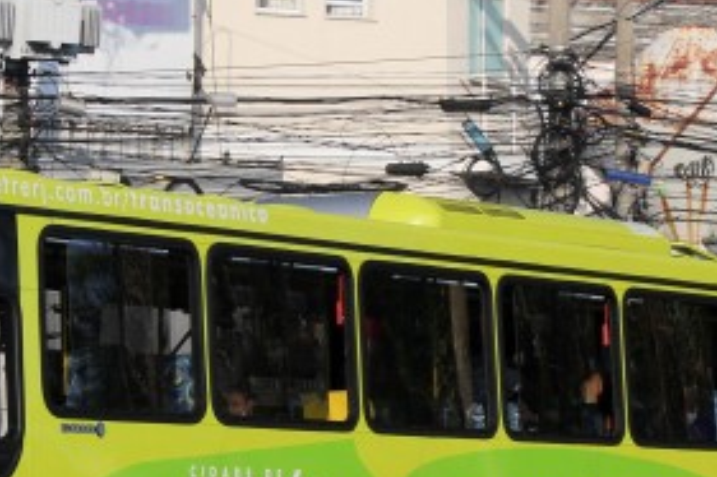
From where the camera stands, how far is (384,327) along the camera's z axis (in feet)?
56.8

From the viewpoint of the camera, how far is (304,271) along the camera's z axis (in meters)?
16.8

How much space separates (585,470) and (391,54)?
30650 millimetres

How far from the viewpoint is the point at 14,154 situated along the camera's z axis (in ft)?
124

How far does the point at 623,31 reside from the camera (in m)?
43.8

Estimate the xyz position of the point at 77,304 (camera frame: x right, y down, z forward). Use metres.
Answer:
(-1.44, 0.34, 15.18)

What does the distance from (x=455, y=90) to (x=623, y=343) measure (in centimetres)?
3019

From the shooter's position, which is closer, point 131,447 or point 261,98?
point 131,447

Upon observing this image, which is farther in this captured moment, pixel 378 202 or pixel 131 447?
pixel 378 202

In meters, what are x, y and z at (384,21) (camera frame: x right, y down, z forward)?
(0.42, -3.58, 49.20)

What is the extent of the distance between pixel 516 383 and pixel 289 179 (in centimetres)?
2791

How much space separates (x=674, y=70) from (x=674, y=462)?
41.8 metres

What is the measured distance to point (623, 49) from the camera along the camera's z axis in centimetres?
4356

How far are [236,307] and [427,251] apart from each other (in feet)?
6.53

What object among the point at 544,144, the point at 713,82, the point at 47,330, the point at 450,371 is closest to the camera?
the point at 47,330

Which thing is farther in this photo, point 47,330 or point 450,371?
point 450,371

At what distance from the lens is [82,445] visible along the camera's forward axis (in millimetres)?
15031

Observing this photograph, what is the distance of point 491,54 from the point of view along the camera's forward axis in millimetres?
50693

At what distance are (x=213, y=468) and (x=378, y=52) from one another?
33.5 meters

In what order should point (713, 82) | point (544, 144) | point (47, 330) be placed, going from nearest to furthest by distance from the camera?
1. point (47, 330)
2. point (544, 144)
3. point (713, 82)

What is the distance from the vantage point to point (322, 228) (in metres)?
17.0

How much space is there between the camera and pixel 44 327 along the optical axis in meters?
14.9

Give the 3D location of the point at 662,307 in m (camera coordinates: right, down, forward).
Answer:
(2.01, 0.46, 19.75)
